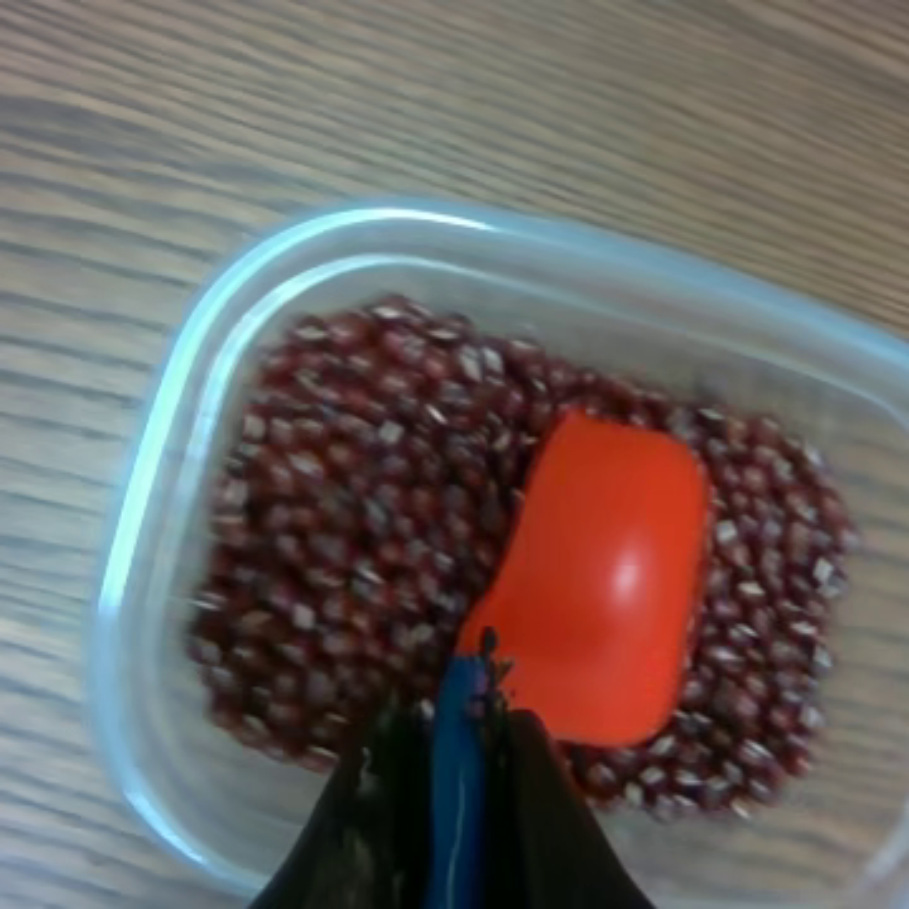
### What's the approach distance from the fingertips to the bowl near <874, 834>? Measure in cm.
Around 8.5 cm

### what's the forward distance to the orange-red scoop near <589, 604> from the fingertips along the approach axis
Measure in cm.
Around 4.4 cm

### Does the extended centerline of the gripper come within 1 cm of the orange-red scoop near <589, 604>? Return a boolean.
False

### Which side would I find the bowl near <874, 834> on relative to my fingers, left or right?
Right

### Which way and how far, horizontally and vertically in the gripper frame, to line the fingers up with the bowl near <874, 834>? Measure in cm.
Right 10.6 cm, down 11.3 cm

